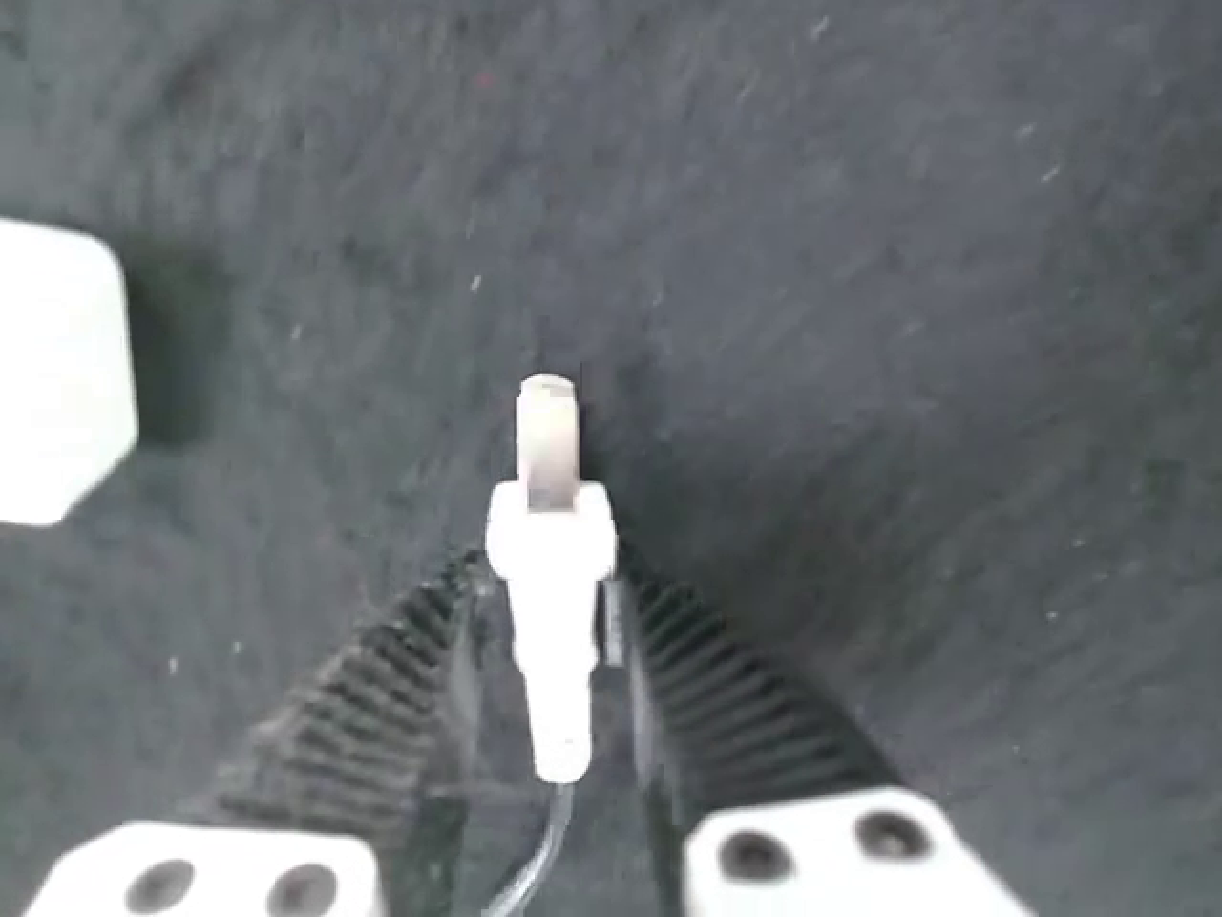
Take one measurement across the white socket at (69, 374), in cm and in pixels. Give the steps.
Real size ~ 3.3 cm
Endpoints: (69, 232), (69, 511)
Size in the image = 511 - 232 = 279 px
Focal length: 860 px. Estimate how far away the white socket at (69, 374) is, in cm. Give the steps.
Depth = focal length * real size / size in the image = 860 * 3.3 / 279 = 10.2 cm
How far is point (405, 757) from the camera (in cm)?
8.7
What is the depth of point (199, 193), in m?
0.102
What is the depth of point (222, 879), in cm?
7.2
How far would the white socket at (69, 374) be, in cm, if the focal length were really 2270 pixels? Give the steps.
Depth = focal length * real size / size in the image = 2270 * 3.3 / 279 = 26.8 cm
